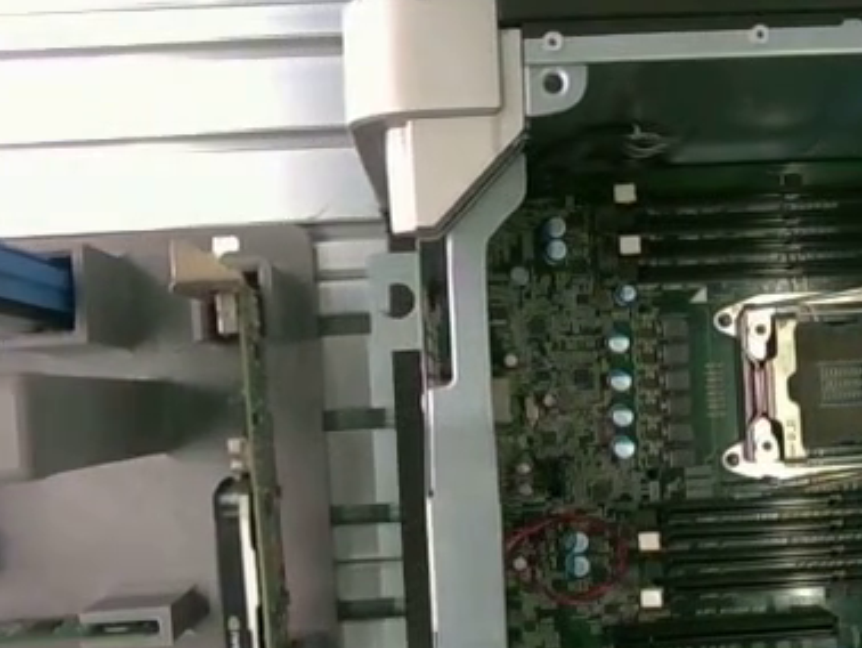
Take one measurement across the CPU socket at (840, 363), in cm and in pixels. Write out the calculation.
Actual size: about 7.2 cm
Endpoints: (836, 292), (846, 470)
Size in pixels = sqrt((846 - 836)^2 + (470 - 292)^2) = 178 px
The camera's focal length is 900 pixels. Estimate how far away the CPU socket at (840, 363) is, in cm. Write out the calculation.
Distance = focal length * actual size / size in pixels = 900 * 7.2 / 178 = 36.4 cm
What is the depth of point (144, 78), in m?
0.381
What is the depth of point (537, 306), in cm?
36.1
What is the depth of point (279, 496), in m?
0.338
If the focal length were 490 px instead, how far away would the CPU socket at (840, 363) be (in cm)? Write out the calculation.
Distance = focal length * actual size / size in pixels = 490 * 7.2 / 178 = 19.8 cm
